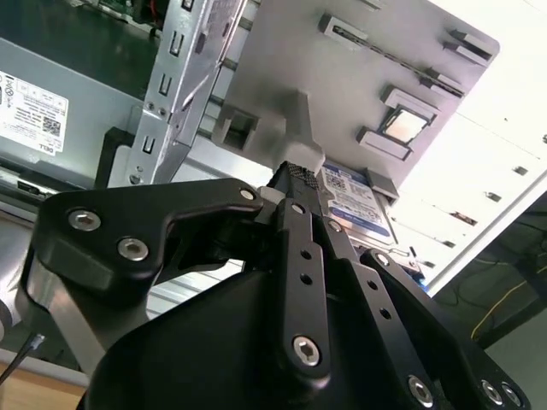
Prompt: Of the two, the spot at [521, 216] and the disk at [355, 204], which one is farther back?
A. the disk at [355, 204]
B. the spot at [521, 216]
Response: B.

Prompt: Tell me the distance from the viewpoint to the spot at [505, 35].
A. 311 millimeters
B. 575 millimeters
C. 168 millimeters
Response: A.

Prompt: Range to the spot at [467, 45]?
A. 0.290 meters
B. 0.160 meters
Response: A.

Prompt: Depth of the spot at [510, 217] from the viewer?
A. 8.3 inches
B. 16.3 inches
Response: B.

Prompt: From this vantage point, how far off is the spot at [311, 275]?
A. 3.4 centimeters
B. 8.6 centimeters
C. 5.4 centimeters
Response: B.

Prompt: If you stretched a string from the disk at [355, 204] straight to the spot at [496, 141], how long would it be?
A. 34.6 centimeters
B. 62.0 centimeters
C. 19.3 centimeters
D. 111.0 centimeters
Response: C.

